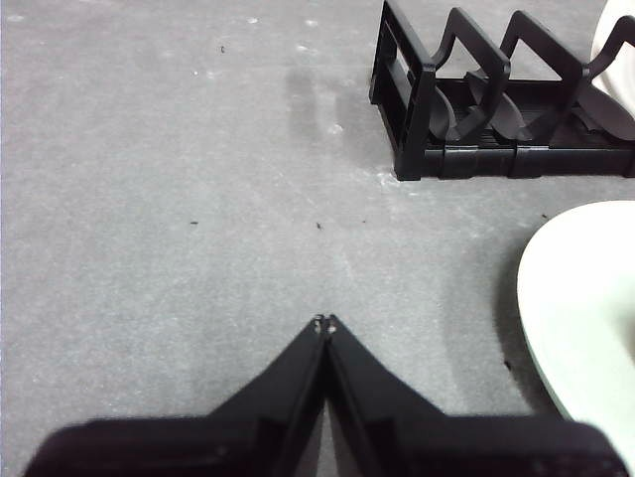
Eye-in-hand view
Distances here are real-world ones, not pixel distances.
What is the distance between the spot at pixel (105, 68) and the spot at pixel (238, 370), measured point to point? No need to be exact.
324 mm
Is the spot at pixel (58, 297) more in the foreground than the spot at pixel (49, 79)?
yes
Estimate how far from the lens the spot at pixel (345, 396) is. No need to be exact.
88 mm
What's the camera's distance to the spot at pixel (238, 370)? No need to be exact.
202 mm
